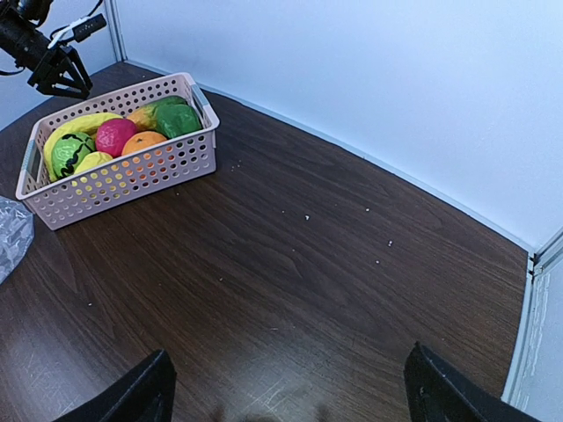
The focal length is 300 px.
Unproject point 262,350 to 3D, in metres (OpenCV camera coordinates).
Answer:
(-0.023, 0.139, 0.272)

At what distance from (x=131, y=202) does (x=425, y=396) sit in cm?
41.0

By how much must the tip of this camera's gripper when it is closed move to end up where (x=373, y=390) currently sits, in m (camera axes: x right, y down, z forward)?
(0.084, 0.124, 0.156)

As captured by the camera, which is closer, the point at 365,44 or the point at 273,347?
the point at 273,347

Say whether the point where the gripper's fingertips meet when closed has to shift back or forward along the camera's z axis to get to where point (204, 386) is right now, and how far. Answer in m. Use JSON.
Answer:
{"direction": "forward", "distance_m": 0.151}

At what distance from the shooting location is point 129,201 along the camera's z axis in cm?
38.4

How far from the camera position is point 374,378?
25.6 cm

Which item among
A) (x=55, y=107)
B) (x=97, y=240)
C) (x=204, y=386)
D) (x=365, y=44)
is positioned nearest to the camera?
(x=204, y=386)

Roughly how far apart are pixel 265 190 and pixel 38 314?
34.8 centimetres

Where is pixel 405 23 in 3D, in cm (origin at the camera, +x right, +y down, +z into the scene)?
(16.0, -24.9, 32.4)

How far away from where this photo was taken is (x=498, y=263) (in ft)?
1.146

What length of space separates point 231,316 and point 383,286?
0.174 metres

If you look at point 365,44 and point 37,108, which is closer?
point 365,44

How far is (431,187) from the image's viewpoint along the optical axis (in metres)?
0.442

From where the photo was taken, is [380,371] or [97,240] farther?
[97,240]

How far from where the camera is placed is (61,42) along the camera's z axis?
317 millimetres

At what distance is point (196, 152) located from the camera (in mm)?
382

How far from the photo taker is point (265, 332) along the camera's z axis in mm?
284

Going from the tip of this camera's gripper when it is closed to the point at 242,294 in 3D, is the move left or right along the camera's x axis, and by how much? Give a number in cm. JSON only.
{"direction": "left", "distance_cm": 4.9}

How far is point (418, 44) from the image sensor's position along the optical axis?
13.12 inches

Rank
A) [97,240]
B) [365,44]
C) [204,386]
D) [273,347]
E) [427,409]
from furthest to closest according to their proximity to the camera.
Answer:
[365,44]
[97,240]
[273,347]
[204,386]
[427,409]

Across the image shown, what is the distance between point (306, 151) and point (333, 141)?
2.77 inches

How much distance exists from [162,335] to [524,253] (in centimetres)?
51.4

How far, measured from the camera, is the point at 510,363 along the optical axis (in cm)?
25.5

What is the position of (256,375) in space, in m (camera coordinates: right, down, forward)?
(-0.028, 0.160, 0.255)

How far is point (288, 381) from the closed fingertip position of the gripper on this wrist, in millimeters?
195

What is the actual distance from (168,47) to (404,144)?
0.599 metres
